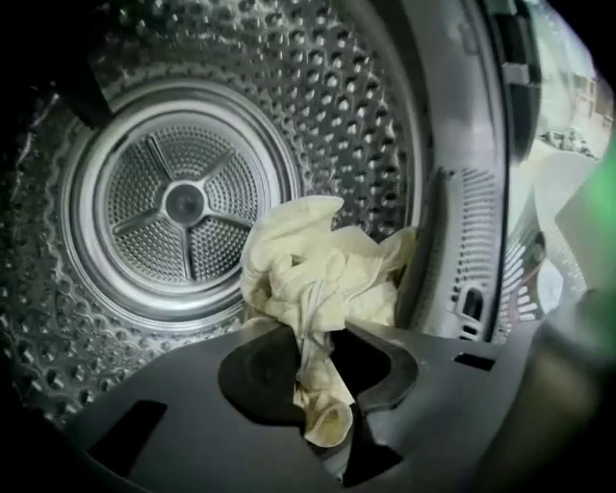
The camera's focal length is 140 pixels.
- camera range gap the surface at (x=194, y=186) over the surface at (x=394, y=340): 21.8 cm
- the surface at (x=184, y=200) depth from viewpoint: 27.1 cm
- camera depth of the surface at (x=187, y=184): 26.6 cm
- camera-to-surface at (x=200, y=266) distance: 31.7 cm
- lens-to-surface at (x=199, y=231) distance: 30.5 cm
- the surface at (x=219, y=257) depth estimate: 33.5 cm
- the surface at (x=200, y=266) → the surface at (x=184, y=200) length: 16.7 cm
